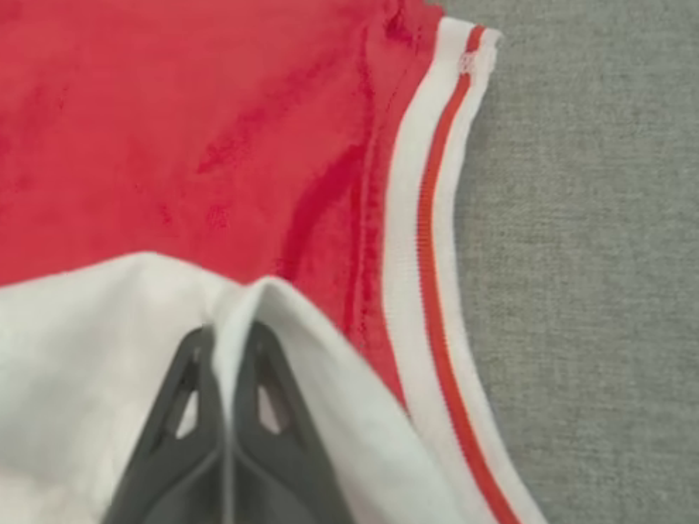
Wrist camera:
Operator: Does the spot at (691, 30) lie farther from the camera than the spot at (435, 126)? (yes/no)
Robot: Yes
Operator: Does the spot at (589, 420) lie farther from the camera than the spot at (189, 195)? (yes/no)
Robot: No
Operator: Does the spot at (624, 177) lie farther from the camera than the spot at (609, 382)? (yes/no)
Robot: Yes
